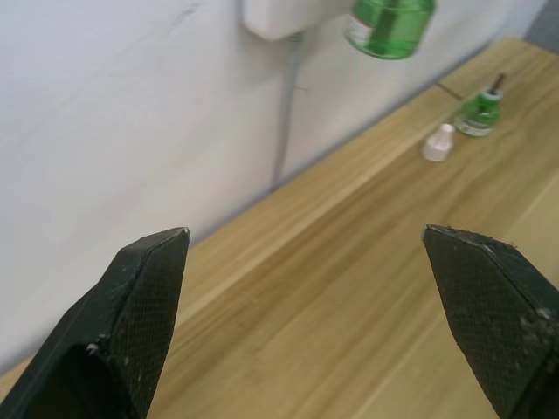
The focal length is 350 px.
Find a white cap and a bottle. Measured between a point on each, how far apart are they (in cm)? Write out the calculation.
White cap: pixel (439, 144), depth ~ 38.7 cm
Bottle: pixel (385, 30), depth ~ 18.2 cm
Gap across the image ~ 12.7 cm
Depth gap = 38.7 - 18.2 = 20.5 cm
Straight-line distance = sqrt(gap across the image**2 + depth gap**2) = sqrt(12.7**2 + 20.5**2) = 24.1 cm
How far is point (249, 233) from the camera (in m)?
0.325
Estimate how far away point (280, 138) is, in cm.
31.6
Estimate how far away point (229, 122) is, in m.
0.253
